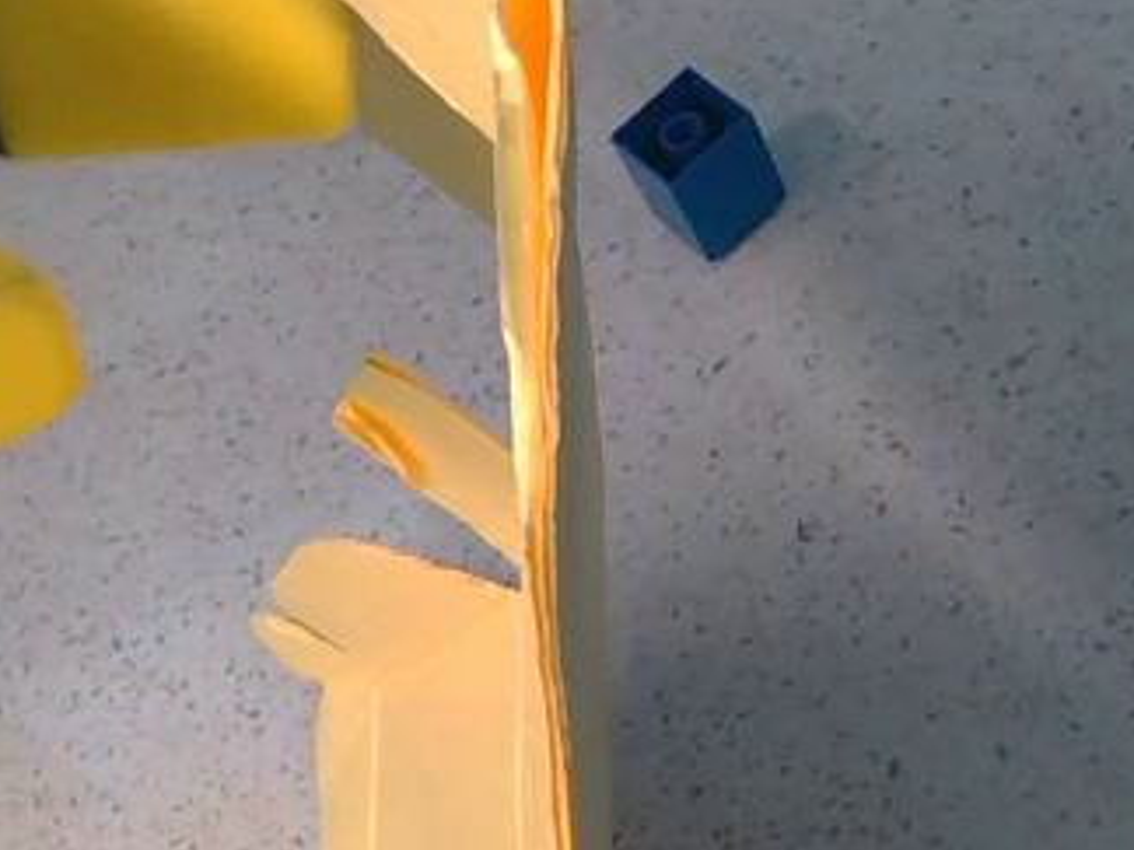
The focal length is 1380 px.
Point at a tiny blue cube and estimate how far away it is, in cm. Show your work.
Location: (705, 162)
Opposite edges: (649, 103), (759, 226)
Span in the image = sqrt((759 - 649)**2 + (226 - 103)**2) = 165 px
Actual span ~ 4.9 cm
Distance = focal length * actual span / span in the image = 1380 * 4.9 / 165 = 41.0 cm
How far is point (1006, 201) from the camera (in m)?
0.393
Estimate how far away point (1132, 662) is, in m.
0.330
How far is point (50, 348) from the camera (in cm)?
11.8
